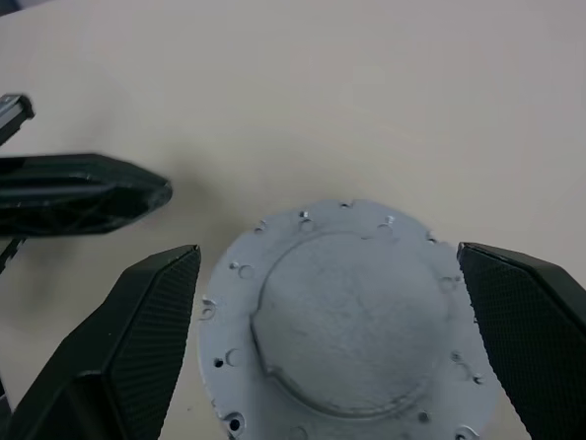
Quick one: depth of the lid at (344,320)? (in centimetres)
11.0 centimeters.

How far is the spot at pixel (359,358) beyond the spot at pixel (131,302) as seen from the camera? (in centimetres)
3.5 centimeters.

Estimate the distance between the camera and the spot at pixel (453,311). (in centimetres)
10.9 centimeters.

Let me know the depth of the spot at pixel (232,199). (in centimetres)
21.4 centimeters.

From the camera, how far is the spot at pixel (97,195)? (in centimetres)
13.5 centimeters.

Can you tell how far the spot at pixel (553,415) is from the camera? (in centimetres)
6.7 centimeters.

how far away is the spot at pixel (256,423) from the camera in this shot
(in centimetres)
9.8 centimeters.

